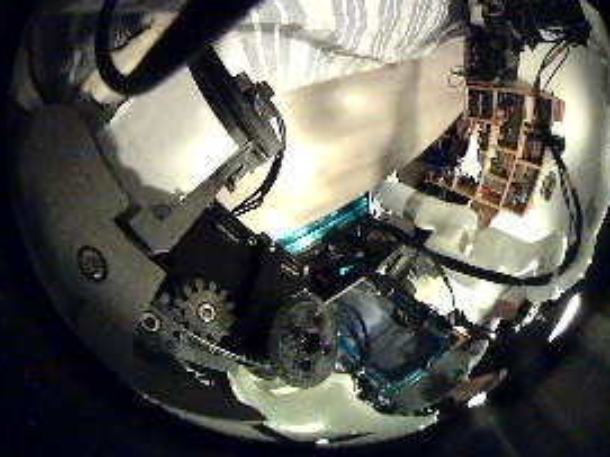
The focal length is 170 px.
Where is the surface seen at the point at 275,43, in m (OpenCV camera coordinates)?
(-0.043, -0.212, 0.120)

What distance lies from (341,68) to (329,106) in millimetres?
67

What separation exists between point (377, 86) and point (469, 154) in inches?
61.85

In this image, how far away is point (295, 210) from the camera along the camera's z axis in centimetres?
32.6

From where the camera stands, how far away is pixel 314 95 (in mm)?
201

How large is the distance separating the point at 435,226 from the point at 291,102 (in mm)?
452

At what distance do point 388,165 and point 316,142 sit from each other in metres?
0.221

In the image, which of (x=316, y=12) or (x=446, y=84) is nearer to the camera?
(x=316, y=12)

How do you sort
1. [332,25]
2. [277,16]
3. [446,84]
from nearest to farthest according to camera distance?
[277,16], [332,25], [446,84]

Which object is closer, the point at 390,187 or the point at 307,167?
the point at 307,167

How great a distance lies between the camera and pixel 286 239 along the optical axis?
1.653 feet

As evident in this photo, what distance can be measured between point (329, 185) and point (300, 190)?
0.062 meters

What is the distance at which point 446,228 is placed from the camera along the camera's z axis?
1.183ft

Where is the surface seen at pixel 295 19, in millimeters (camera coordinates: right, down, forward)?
(-18, -251, 100)

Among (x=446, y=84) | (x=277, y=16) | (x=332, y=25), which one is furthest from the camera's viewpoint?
(x=446, y=84)

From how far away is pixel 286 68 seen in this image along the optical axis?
0.150 m

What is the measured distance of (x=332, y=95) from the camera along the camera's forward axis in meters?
0.211

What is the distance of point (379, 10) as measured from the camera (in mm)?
106

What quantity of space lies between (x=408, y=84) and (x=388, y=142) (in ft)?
0.522

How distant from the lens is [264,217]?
307 mm

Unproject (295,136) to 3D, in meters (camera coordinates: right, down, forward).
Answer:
(-0.015, -0.137, 0.234)

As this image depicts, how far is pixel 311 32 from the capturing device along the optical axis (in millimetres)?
120
